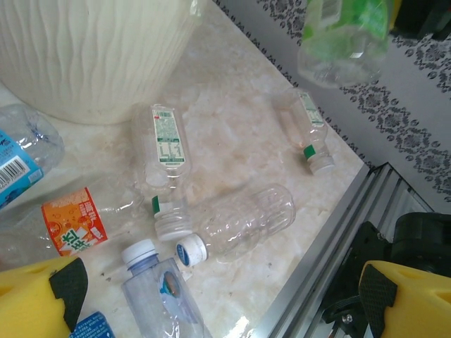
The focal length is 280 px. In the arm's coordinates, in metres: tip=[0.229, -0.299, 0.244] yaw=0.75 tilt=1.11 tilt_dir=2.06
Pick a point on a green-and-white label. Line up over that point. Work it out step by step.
Green-and-white label: pixel (171, 155)
Where the gripper would land: (114, 324)
Error right in the image ≈ 0.019 m
Error up in the image ≈ 0.166 m
Image right, in the arm's axes = (cos(yaw), sin(yaw)) = (cos(0.75), sin(0.75)) = (0.732, 0.682)
Image up, in the arm's axes = (-sin(yaw), cos(yaw)) = (-0.682, 0.732)
Move = error right * image right + error up * image up = 0.019 * (0.732, 0.682) + 0.166 * (-0.682, 0.732) = (-0.099, 0.134) m
New position = tip + move = (0.229, -0.299) + (-0.099, 0.134) = (0.130, -0.165) m
Length of the move = sqrt((-0.099)^2 + 0.134^2) = 0.167 m
Lined up to begin with (within 0.02 m)? 0.167 >= 0.02, so no
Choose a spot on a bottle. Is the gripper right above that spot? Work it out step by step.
Bottle: pixel (242, 221)
Where the gripper would land: (114, 324)
Error right in the image ≈ 0.121 m
Error up in the image ≈ 0.114 m
Image right, in the arm's axes = (cos(yaw), sin(yaw)) = (cos(0.75), sin(0.75)) = (0.732, 0.682)
Image up, in the arm's axes = (-sin(yaw), cos(yaw)) = (-0.682, 0.732)
Move = error right * image right + error up * image up = 0.121 * (0.732, 0.682) + 0.114 * (-0.682, 0.732) = (0.011, 0.166) m
New position = tip + move = (0.229, -0.299) + (0.011, 0.166) = (0.240, -0.133) m
Length of the move = sqrt(0.011^2 + 0.166^2) = 0.166 m
Lined up (within 0.02 m)? 0.166 >= 0.02, so no
